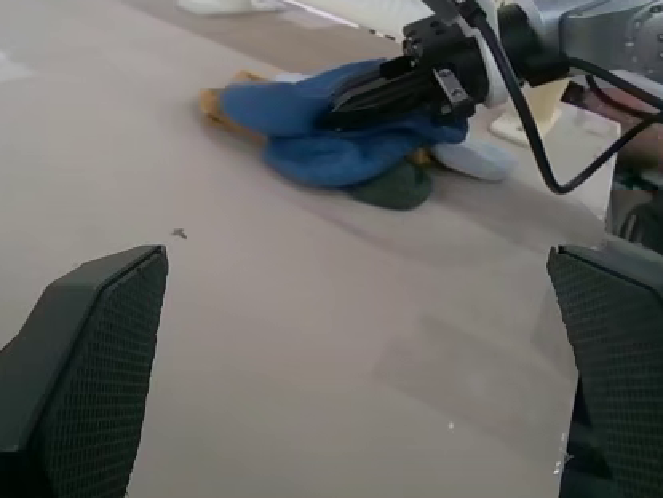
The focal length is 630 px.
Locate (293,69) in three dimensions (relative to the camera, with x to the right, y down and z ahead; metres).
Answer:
(-0.034, -0.160, 0.550)

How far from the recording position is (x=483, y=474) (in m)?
0.210

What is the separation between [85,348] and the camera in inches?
2.67

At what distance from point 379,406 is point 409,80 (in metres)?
0.207

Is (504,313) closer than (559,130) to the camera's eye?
Yes

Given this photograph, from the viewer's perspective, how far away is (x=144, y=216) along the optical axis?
0.279 m

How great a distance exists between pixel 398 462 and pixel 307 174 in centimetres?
18.4

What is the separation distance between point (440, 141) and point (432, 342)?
7.18 inches

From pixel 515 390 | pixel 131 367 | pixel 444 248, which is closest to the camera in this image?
pixel 131 367

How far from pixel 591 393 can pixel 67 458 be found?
0.234 feet

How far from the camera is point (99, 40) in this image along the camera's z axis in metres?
0.479

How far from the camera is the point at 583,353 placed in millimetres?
97

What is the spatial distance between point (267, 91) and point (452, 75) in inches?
4.21

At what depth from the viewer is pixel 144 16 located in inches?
22.81

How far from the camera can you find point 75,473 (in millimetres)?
65

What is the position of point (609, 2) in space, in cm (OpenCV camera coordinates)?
(15.1, -13.5, 33.9)

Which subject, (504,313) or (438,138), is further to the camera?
(438,138)

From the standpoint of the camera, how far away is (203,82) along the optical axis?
455mm

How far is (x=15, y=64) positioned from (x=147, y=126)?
0.378 ft

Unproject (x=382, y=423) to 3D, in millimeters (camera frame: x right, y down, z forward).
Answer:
(17, 59, 215)

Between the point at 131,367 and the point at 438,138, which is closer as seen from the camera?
the point at 131,367

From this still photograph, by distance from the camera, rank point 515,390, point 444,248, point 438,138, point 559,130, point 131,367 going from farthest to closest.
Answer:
point 559,130
point 438,138
point 444,248
point 515,390
point 131,367

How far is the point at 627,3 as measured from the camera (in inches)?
13.05
